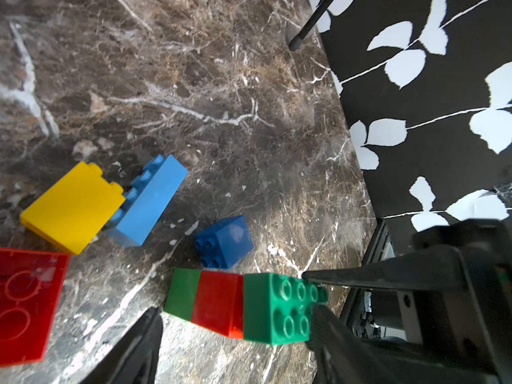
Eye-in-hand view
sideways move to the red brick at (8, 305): 4in to the left
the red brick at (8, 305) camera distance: 4in
